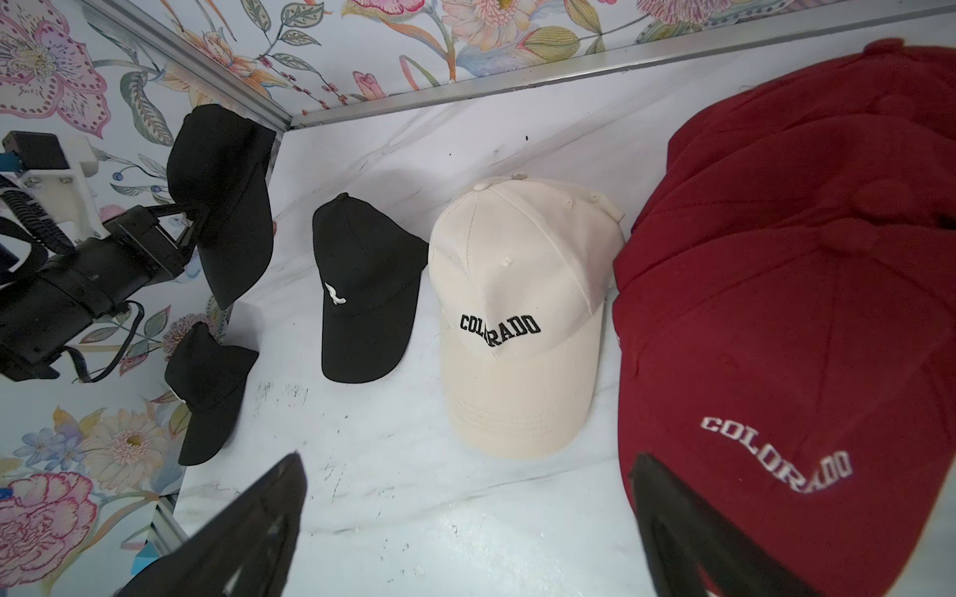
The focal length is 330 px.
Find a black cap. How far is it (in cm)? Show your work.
Pixel: (370, 257)
Endpoints: (369, 204), (375, 379)
Size in pixels = √((375 - 369)² + (379 - 204)²) = 175 px
Real size ≈ 19.7 cm
Distance = focal length · real size / size in pixels = 330 · 19.7 / 175 = 37.1 cm
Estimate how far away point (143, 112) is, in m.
0.543
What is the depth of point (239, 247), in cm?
39.5
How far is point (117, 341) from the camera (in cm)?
55.6
